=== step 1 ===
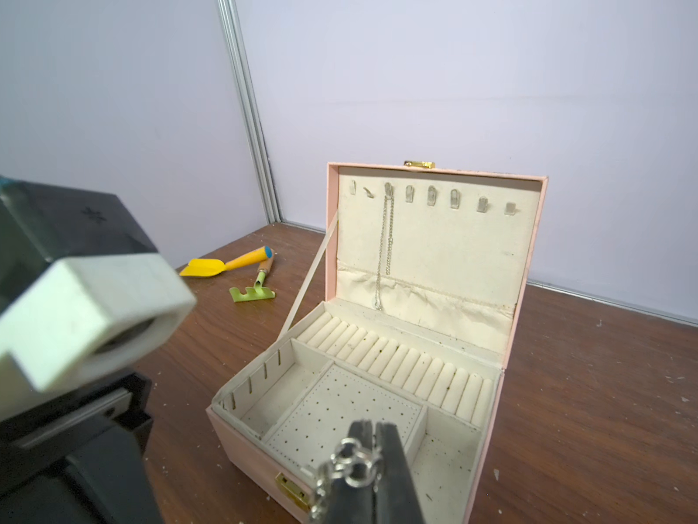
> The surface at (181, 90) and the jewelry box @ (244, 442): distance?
67.7 centimetres
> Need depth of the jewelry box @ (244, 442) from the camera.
25.6 centimetres
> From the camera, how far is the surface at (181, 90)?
64.0 centimetres
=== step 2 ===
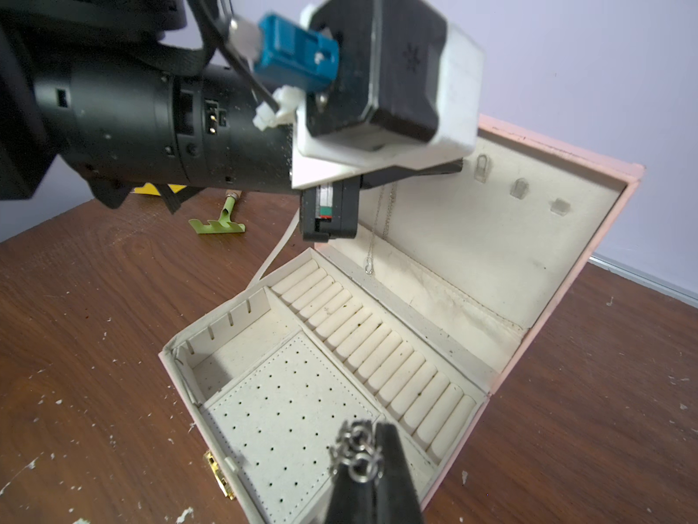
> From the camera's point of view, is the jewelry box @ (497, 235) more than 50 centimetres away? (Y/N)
N
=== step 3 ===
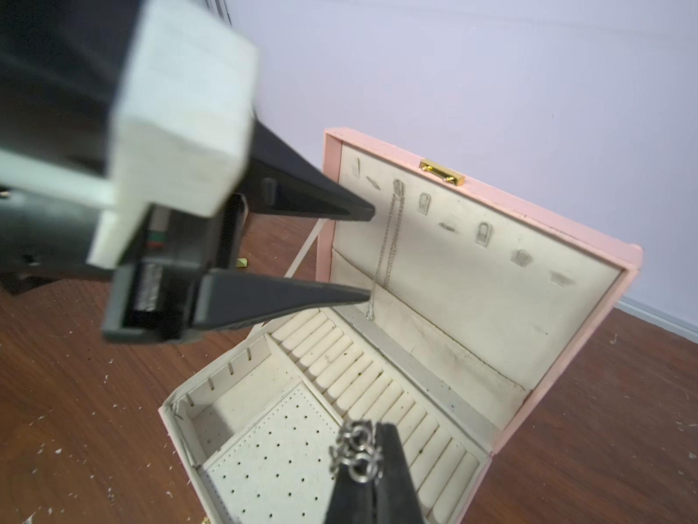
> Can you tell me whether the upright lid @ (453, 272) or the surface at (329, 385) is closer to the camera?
the upright lid @ (453, 272)
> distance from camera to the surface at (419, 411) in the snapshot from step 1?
27.0 centimetres
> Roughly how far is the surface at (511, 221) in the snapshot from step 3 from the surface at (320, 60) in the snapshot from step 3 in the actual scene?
48.7 centimetres
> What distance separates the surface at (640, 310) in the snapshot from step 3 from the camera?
41.2 centimetres
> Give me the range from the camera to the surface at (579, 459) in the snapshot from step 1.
28.8 centimetres
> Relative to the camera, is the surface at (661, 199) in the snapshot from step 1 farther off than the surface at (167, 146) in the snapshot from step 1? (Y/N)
N
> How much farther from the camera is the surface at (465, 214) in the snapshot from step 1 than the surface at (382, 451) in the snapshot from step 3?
21.6 centimetres
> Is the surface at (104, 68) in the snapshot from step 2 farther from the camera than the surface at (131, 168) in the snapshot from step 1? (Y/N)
N
